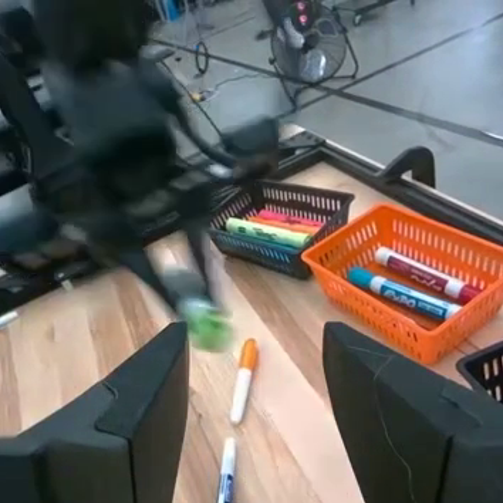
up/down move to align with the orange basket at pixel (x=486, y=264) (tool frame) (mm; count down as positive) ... 86
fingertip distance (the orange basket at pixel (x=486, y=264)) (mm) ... 355
